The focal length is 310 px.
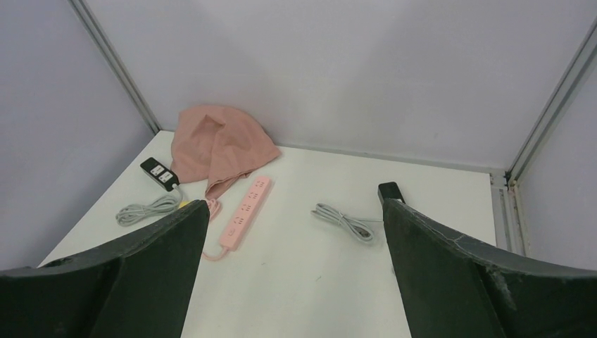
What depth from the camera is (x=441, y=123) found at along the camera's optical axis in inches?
30.83

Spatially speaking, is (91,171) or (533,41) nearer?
(533,41)

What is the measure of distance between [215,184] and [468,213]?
0.680 metres

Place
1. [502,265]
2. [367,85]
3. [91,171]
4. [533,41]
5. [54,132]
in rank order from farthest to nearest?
[91,171] > [54,132] > [367,85] > [533,41] > [502,265]

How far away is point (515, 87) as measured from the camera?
661mm

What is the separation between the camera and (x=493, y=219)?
0.723m

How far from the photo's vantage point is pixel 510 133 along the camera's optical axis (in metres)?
0.745

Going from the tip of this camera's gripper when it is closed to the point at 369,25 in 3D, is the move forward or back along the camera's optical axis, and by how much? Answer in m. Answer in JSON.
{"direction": "forward", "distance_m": 0.512}

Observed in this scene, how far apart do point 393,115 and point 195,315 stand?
2.230ft

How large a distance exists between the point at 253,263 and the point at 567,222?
2.122 ft

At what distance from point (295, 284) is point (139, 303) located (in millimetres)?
634

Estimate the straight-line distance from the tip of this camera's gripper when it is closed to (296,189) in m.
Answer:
0.714

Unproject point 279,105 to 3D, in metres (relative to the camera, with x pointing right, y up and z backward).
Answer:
(-0.053, 0.192, -0.905)

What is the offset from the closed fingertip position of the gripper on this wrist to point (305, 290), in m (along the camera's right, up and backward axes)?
(0.020, -0.248, -0.519)

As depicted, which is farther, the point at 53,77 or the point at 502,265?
the point at 53,77

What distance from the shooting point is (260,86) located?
2.874 ft

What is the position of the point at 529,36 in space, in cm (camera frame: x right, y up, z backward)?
(45.0, 25.9, -58.3)

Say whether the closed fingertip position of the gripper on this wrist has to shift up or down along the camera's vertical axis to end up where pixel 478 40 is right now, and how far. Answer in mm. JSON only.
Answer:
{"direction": "up", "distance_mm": 281}

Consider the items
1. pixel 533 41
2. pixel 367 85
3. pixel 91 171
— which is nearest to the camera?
pixel 533 41

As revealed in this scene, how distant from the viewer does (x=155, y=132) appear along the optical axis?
1.176m

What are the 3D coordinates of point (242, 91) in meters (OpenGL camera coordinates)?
(-0.163, 0.236, -0.909)

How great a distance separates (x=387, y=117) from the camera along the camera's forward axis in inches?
32.20

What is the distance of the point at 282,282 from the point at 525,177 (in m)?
0.659

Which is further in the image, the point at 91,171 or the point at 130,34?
the point at 91,171

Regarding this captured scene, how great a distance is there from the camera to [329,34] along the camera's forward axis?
70.3 centimetres

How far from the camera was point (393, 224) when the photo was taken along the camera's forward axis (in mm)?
131

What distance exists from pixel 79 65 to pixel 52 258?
0.546 metres
